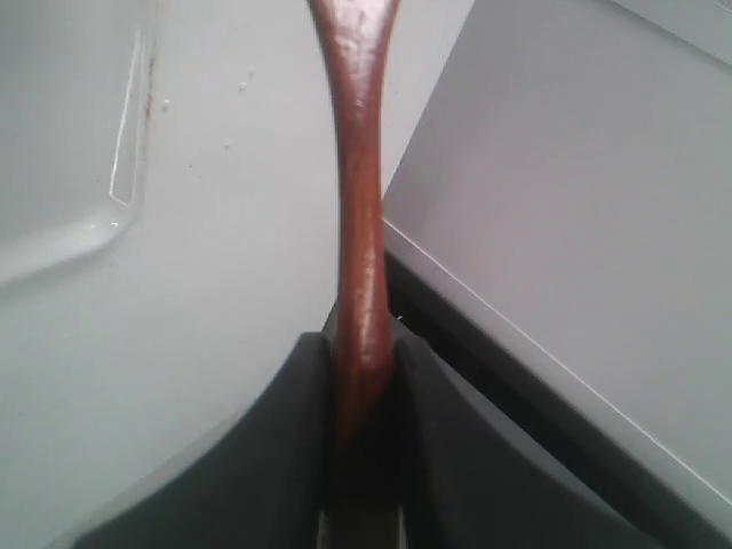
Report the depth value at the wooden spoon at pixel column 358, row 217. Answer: 10.3 cm from the camera.
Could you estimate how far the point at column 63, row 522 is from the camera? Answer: The depth is 48.4 cm.
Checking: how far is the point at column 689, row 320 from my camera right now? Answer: About 81.6 cm from the camera.
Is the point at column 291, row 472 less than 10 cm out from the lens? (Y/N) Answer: Y.
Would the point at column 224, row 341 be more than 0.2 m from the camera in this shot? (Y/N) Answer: Y.
